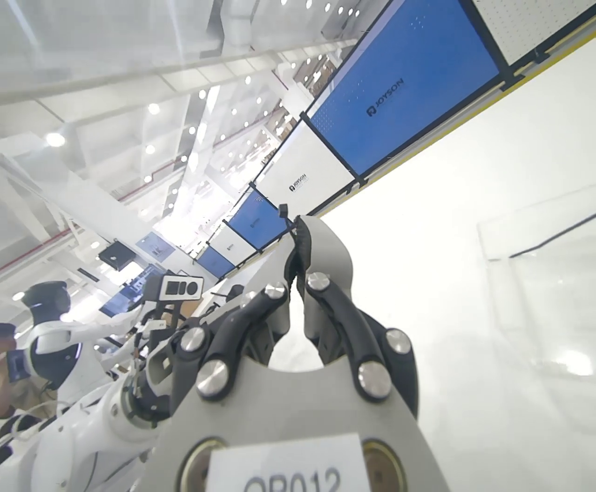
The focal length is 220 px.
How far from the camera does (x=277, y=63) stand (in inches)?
274.50

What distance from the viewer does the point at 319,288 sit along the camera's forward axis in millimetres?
84

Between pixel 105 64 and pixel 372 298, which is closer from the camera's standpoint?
pixel 372 298

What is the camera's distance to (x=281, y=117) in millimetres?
7421

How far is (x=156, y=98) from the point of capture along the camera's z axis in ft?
15.90

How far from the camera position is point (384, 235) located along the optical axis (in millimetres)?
341

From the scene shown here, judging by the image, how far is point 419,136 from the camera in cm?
203.2

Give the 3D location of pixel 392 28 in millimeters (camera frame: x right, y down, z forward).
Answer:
(709, -1620, 1646)

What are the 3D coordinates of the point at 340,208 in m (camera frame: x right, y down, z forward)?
(0.113, -0.077, 0.602)

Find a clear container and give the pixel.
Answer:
(530,210)

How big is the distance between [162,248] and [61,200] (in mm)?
1976

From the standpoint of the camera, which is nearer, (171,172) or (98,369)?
(98,369)

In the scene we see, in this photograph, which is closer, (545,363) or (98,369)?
(545,363)

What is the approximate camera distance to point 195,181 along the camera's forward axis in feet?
20.71

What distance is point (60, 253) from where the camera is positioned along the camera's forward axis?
188.16 inches

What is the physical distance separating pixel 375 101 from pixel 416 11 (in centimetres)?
60.4

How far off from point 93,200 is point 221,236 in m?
2.90

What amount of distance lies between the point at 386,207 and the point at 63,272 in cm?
709.5
